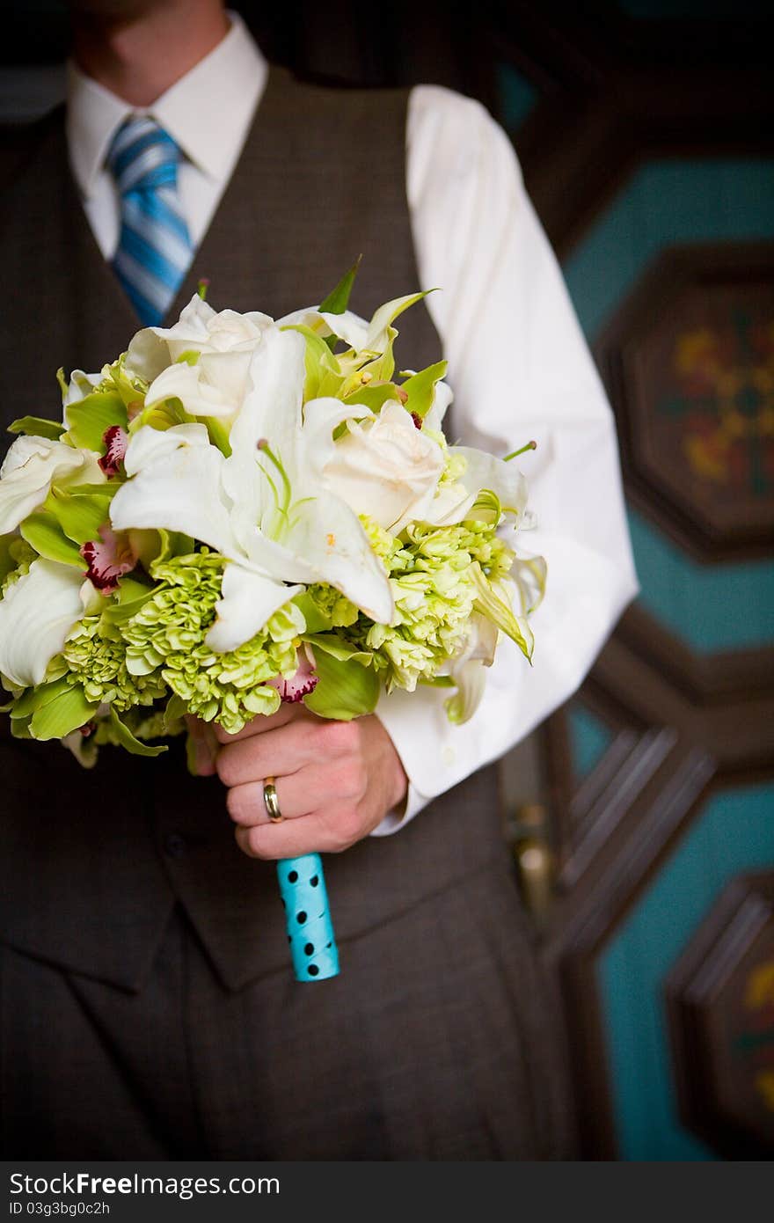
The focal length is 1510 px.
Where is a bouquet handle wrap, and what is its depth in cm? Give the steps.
Pixel: (309, 918)
Edge pixels: (297, 858), (318, 980)
Span in pixels = √((318 − 297)² + (980 − 858)²) = 124 px
True span ≈ 7.6 cm
Depth = focal length × true span / span in pixels = 1510 × 7.6 / 124 = 92.5 cm
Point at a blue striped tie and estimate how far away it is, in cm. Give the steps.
Pixel: (148, 218)
Edge pixels: (141, 118), (158, 323)
Span in pixels = √((158 − 141)² + (323 − 118)²) = 206 px
True span ≈ 15.4 cm
Depth = focal length × true span / span in pixels = 1510 × 15.4 / 206 = 112.9 cm
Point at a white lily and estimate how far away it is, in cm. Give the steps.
Pixel: (259, 497)
Edge pixels: (252, 357), (375, 619)
Span in pixels = √((375 − 252)² + (619 − 357)²) = 289 px
True span ≈ 15.1 cm
Depth = focal length × true span / span in pixels = 1510 × 15.1 / 289 = 78.9 cm
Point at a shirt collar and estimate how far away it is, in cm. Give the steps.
Pixel: (178, 110)
Edge pixels: (68, 142), (266, 78)
Span in pixels = √((266 − 68)² + (142 − 78)²) = 208 px
True span ≈ 15.9 cm
Depth = focal length × true span / span in pixels = 1510 × 15.9 / 208 = 115.4 cm
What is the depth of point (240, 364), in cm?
81.5
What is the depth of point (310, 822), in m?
0.931
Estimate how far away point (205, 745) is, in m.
0.948
